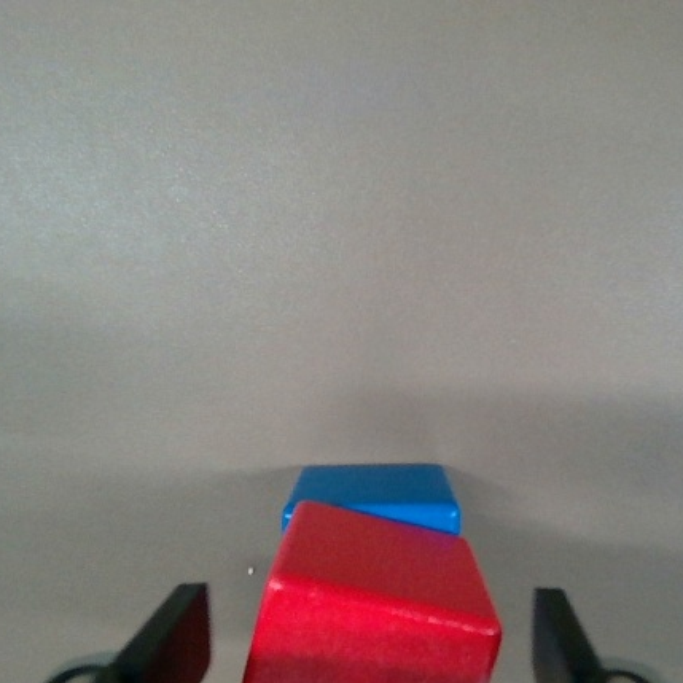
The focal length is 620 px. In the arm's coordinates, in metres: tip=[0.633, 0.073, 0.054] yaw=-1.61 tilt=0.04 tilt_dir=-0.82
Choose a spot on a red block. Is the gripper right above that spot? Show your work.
Red block: at (379, 632)
Going straight down, the gripper lands at: (377, 608)
Gap right in the image ≈ 0.002 m
Gap up in the image ≈ 0.013 m (measured parallel to the ground, though from here the point appears below the landing spot)
Image right, in the arm's axes = (cos(yaw), sin(yaw)) = (cos(-1.61), sin(-1.61)) = (-0.039, -0.999)
Image up, in the arm's axes = (-sin(yaw), cos(yaw)) = (0.999, -0.039)
Move = gap right * image right + gap up * image up = 0.002 * (-0.039, -0.999) + 0.013 * (0.999, -0.039) = (0.013, -0.003) m
Goal = tip + move = (0.633, 0.073) + (0.013, -0.003) = (0.646, 0.070) m
Length of the move = sqrt(0.013^2 + (-0.003)^2) = 0.013 m
Lined up (within 0.02 m)? 0.013 < 0.02, so yes
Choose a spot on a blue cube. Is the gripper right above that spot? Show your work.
Blue cube: at (411, 494)
Going straight down, the gripper lands at: (377, 608)
Gap right in the image ≈ 0.010 m
Gap up in the image ≈ 0.025 m
Image right, in the arm's axes = (cos(yaw), sin(yaw)) = (cos(-1.61), sin(-1.61)) = (-0.039, -0.999)
Image up, in the arm's axes = (-sin(yaw), cos(yaw)) = (0.999, -0.039)
Move = gap right * image right + gap up * image up = 0.010 * (-0.039, -0.999) + 0.025 * (0.999, -0.039) = (0.025, -0.011) m
Goal = tip + move = (0.633, 0.073) + (0.025, -0.011) = (0.658, 0.062) m
Length of the move = sqrt(0.025^2 + (-0.011)^2) = 0.027 m
Lined up (within 0.02 m)? 0.027 >= 0.02, so no
